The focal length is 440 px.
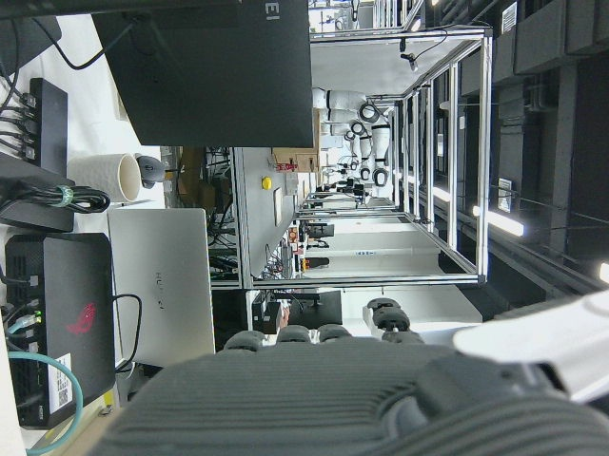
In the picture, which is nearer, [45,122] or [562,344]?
[562,344]

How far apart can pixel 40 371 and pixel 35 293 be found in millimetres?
108

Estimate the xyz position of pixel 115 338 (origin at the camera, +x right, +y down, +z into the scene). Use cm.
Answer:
(-36.3, 20.5, 84.1)

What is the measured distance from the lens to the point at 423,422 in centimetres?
7.9

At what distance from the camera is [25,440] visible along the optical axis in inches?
23.94

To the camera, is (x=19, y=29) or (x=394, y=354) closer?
(x=394, y=354)

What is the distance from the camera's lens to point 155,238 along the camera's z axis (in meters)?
0.818

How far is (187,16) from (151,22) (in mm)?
57

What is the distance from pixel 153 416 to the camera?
0.286 ft

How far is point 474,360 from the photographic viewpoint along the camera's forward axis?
8.5cm

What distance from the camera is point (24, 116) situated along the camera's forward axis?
2.060 feet

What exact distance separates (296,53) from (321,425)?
66.3 cm

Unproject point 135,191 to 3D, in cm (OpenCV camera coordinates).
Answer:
(-28.5, -6.7, 74.0)

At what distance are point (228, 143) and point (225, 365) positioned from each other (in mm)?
756

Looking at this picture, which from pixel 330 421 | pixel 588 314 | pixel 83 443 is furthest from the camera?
pixel 83 443

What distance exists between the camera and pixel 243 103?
74.3 centimetres

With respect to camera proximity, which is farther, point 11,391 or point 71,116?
point 71,116

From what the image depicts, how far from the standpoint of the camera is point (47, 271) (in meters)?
0.620

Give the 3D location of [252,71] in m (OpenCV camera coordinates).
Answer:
(-0.083, -0.251, 0.693)

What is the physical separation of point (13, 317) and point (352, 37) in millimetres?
1644

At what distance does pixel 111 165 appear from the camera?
69.6 centimetres

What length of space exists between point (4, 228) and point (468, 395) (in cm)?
69.7

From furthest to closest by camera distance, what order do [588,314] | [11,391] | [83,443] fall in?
[83,443] → [11,391] → [588,314]
